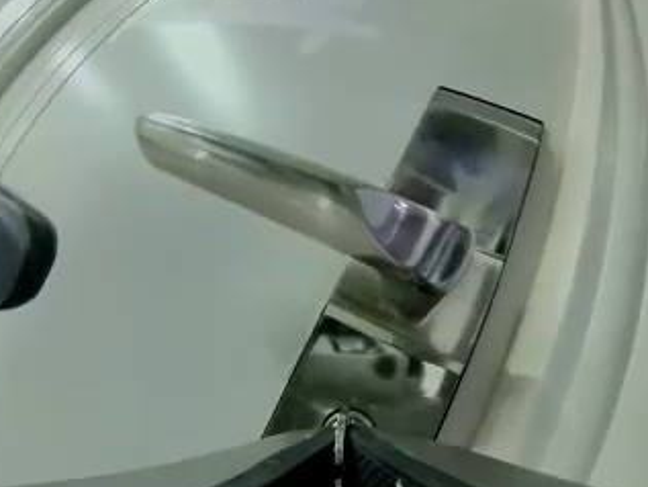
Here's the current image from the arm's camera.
For my lab report, what is the width of the handle at (283, 191)?
roughly 2.2 cm
Tell which is farther away: the plate at (489, 152) or the handle at (283, 191).
the plate
